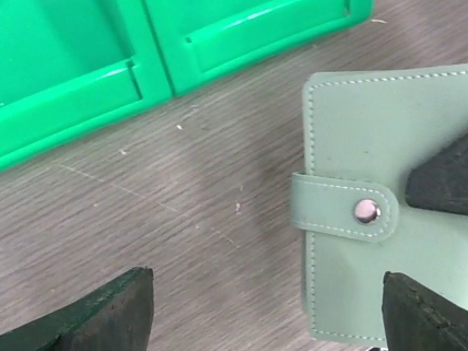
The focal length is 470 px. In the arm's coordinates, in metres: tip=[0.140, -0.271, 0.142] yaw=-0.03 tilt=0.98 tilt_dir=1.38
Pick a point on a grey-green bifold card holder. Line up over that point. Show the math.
Grey-green bifold card holder: at (385, 117)
Where the gripper would land: (218, 276)
Offset right in the image ≈ 0.045 m
Offset up in the image ≈ 0.059 m
Image right, in the arm's axes = (cos(yaw), sin(yaw)) = (cos(-0.03), sin(-0.03)) = (1.000, -0.030)
Image up, in the arm's axes = (-sin(yaw), cos(yaw)) = (0.030, 1.000)
Move = offset right * image right + offset up * image up = 0.045 * (1.000, -0.030) + 0.059 * (0.030, 1.000) = (0.047, 0.058) m
Target = tip + move = (0.140, -0.271) + (0.047, 0.058) = (0.187, -0.213) m
Length of the move = sqrt(0.047^2 + 0.058^2) = 0.075 m
Lined up already (within 0.02 m)? 0.075 >= 0.02, so no
